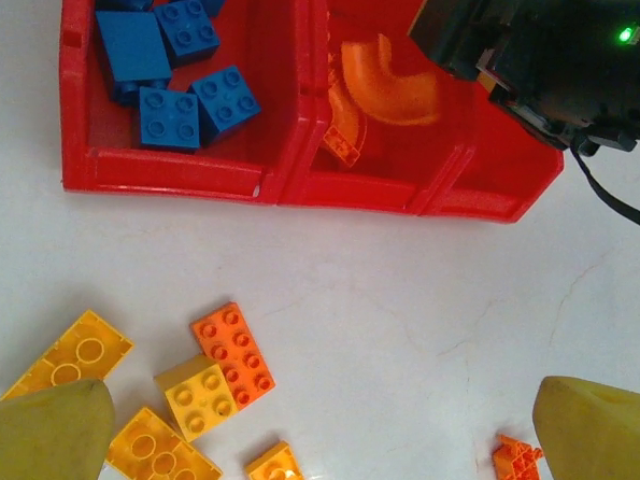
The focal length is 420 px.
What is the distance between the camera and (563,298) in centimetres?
46.9

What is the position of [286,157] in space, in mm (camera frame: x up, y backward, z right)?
(48, -246, -19)

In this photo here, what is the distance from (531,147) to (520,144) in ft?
0.04

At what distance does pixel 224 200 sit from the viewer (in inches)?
10.14

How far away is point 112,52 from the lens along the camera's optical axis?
0.23 meters

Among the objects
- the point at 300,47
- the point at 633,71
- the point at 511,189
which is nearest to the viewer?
the point at 633,71

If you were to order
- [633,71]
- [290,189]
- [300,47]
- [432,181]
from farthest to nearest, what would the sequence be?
[432,181] > [290,189] > [300,47] > [633,71]

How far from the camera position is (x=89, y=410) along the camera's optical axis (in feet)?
0.28

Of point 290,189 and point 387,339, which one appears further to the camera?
point 387,339

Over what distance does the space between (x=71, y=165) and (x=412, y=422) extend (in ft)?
1.01

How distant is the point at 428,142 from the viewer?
31.2 centimetres

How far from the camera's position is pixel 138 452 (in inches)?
8.84

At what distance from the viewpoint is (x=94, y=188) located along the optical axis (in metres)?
0.22

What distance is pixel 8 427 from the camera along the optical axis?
0.07 meters

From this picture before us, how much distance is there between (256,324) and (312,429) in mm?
88

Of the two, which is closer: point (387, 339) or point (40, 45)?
point (40, 45)

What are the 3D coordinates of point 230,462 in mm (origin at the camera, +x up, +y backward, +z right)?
(-143, -270, -58)

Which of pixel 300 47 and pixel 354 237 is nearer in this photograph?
pixel 300 47

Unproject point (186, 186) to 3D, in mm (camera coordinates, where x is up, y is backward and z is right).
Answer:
(30, -240, -76)

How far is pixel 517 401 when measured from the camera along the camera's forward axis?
41.5cm

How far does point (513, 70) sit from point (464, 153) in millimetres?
101

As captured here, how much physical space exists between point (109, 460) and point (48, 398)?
0.559 ft

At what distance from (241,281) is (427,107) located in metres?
0.18
